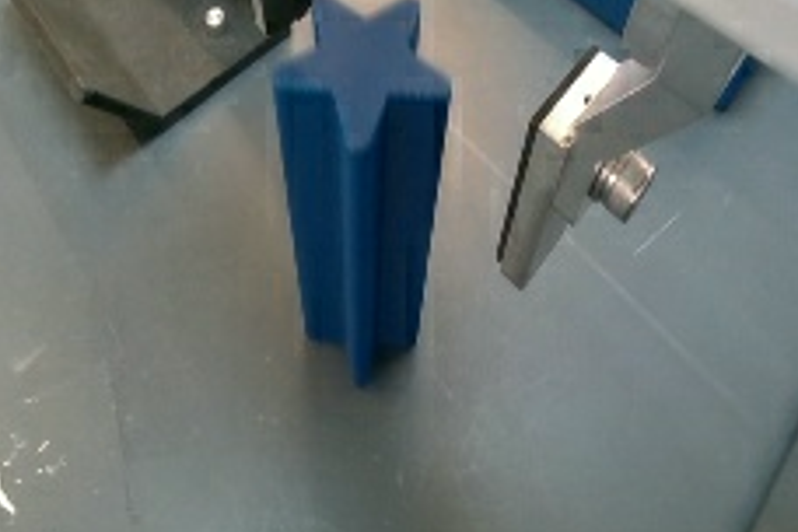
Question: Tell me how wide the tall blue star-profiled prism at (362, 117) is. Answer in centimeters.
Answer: 4.1 cm

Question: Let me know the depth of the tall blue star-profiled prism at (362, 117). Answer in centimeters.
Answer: 12.6 cm

